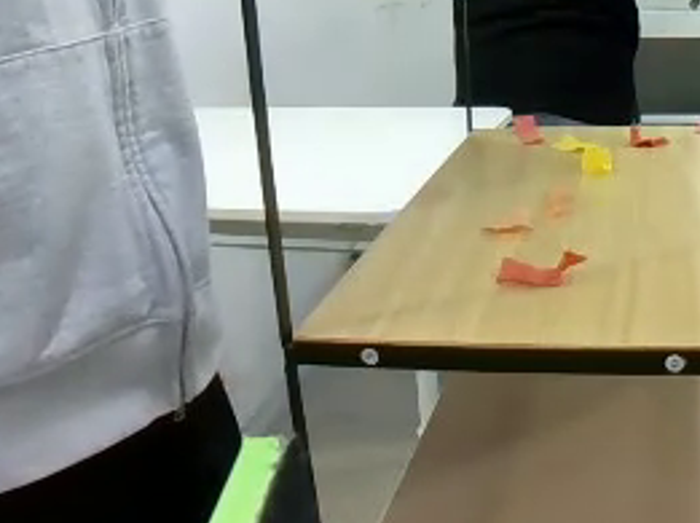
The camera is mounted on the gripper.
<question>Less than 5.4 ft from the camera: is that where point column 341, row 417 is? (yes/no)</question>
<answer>no</answer>
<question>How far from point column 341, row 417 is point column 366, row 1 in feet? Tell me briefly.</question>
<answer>That's roughly 5.2 ft.</answer>
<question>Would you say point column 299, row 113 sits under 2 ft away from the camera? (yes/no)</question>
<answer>no</answer>
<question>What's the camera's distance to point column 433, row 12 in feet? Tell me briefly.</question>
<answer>It's about 11.3 ft away.</answer>
